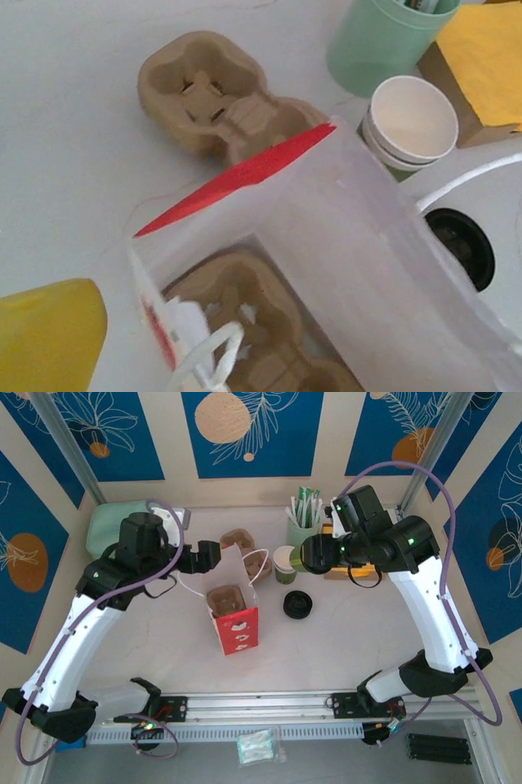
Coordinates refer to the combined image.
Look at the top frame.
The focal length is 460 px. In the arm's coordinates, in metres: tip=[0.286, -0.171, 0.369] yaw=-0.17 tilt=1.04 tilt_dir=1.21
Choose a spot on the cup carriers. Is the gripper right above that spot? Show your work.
Cup carriers: at (202, 90)
Where the gripper would land: (204, 387)
Error right in the image ≈ -0.041 m
Error up in the image ≈ 0.267 m
Image right, in the arm's axes = (cos(yaw), sin(yaw)) = (cos(-0.17), sin(-0.17)) = (0.986, -0.169)
Image up, in the arm's axes = (-sin(yaw), cos(yaw)) = (0.169, 0.986)
Move = error right × image right + error up × image up = -0.041 × (0.986, -0.169) + 0.267 × (0.169, 0.986) = (0.005, 0.270) m
Goal = tip + move = (0.286, -0.171) + (0.005, 0.270) = (0.291, 0.099) m
Distance to move = √(0.005² + 0.270²) = 0.270 m
Lined up (within 0.02 m)? 0.270 ≥ 0.02, so no
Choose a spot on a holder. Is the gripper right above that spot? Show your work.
Holder: at (389, 43)
Where the gripper would land: (204, 387)
Error right in the image ≈ 0.144 m
Error up in the image ≈ 0.321 m
Image right, in the arm's axes = (cos(yaw), sin(yaw)) = (cos(-0.17), sin(-0.17)) = (0.986, -0.169)
Image up, in the arm's axes = (-sin(yaw), cos(yaw)) = (0.169, 0.986)
Move = error right × image right + error up × image up = 0.144 × (0.986, -0.169) + 0.321 × (0.169, 0.986) = (0.196, 0.292) m
Goal = tip + move = (0.286, -0.171) + (0.196, 0.292) = (0.482, 0.121) m
Distance to move = √(0.196² + 0.292²) = 0.352 m
Lined up (within 0.02 m)? 0.352 ≥ 0.02, so no
